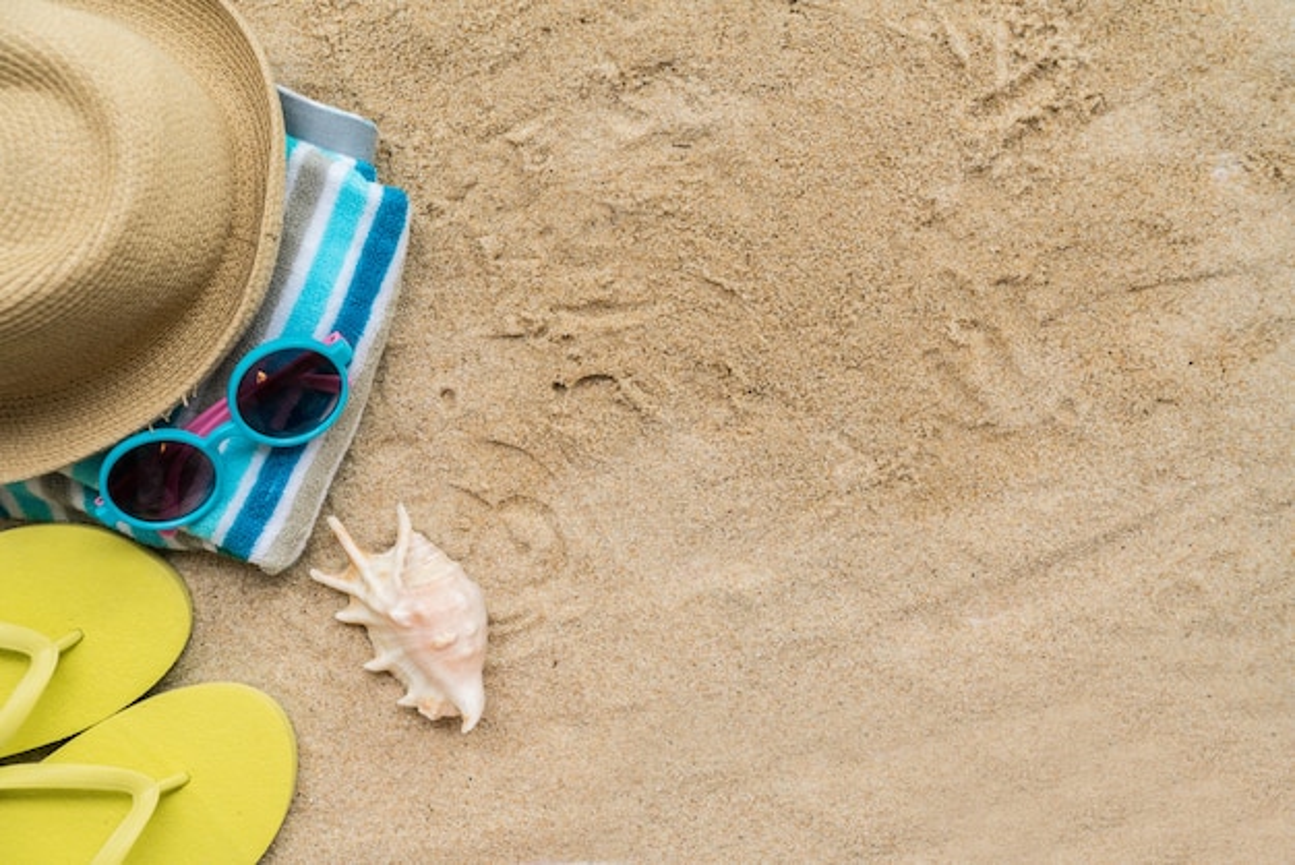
1. What distance separates the sunglasses lens at (x=288, y=394) from the camera? No need to be exact. Use a full sentence.
From the lens, the sunglasses lens at (x=288, y=394) is about 71 cm away.
2. What depth would a depth sensor at the camera report for the blue-framed sunglasses at (x=247, y=410)? No need to be exact. Use a full sentence.
The z-distance from the camera to the blue-framed sunglasses at (x=247, y=410) is 71 cm.
3. Give me the range from the camera to the spiral conch shell at (x=418, y=621). No need to be exact. Use a full sentence.
The spiral conch shell at (x=418, y=621) lies at roughly 72 cm from the camera.
4. camera to the sunglasses frame at (x=224, y=431) distance pls
No need to be exact. Use a full sentence.
Looking through the camera, the sunglasses frame at (x=224, y=431) is about 71 cm away.
5. Give the depth of the spot at pixel (x=1165, y=23) relative to the camera. No need to be exact. Use a full sentence.
The range from the camera to the spot at pixel (x=1165, y=23) is 72 cm.
6. Measure the sunglasses lens at (x=288, y=394) to the blue-framed sunglasses at (x=247, y=410), straight line. No need to be exact. Use a full sentence.
The 3D distance between the sunglasses lens at (x=288, y=394) and the blue-framed sunglasses at (x=247, y=410) comes to 2 cm.
7. Can you estimate how far the sunglasses frame at (x=224, y=431) is from the spiral conch shell at (x=418, y=621)? No need to be exact. Use a full sentence.
In the real scene, the spiral conch shell at (x=418, y=621) and the sunglasses frame at (x=224, y=431) are separated by 13 cm, point to point.
